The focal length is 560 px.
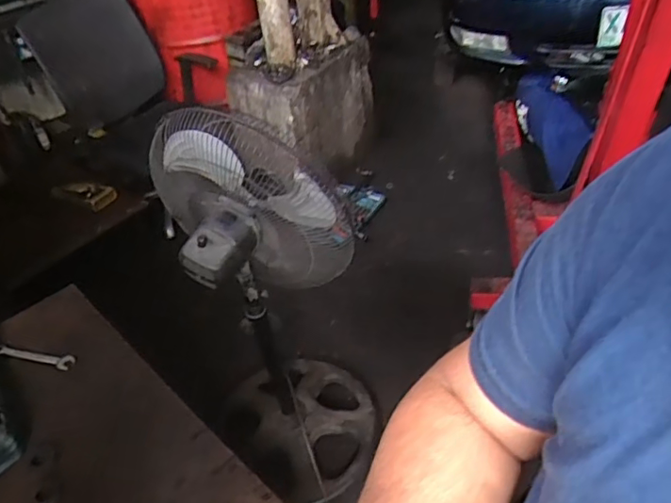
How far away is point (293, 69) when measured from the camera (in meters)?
2.358

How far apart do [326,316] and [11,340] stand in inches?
49.54

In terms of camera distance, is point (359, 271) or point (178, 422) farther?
point (359, 271)

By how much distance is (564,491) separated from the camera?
0.266 metres

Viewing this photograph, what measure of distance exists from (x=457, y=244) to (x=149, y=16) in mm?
1749

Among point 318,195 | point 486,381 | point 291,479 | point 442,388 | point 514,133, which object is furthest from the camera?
point 514,133

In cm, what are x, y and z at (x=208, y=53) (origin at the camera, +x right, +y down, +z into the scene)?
(-59.0, -92.3, 262.5)

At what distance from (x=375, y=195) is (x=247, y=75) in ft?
2.553

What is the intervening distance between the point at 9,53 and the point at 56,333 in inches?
79.96

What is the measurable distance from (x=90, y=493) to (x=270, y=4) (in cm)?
185.4

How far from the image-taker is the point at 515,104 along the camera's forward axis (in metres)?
2.595

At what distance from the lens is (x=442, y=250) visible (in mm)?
2214

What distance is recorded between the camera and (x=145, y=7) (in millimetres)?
2602

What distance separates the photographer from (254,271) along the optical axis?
131.3 cm

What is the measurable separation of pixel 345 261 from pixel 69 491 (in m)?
0.678

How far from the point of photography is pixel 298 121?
2.385m

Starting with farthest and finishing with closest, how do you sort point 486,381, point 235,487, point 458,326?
point 458,326 → point 235,487 → point 486,381

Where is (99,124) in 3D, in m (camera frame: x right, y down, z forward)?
(-1.100, -0.590, 2.627)

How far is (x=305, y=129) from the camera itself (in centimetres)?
246.5

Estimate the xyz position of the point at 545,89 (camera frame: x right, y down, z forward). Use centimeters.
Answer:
(97.8, -75.8, 259.3)

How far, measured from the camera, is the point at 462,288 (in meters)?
2.126

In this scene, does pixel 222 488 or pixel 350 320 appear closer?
pixel 222 488

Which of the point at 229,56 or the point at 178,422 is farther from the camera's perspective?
the point at 229,56
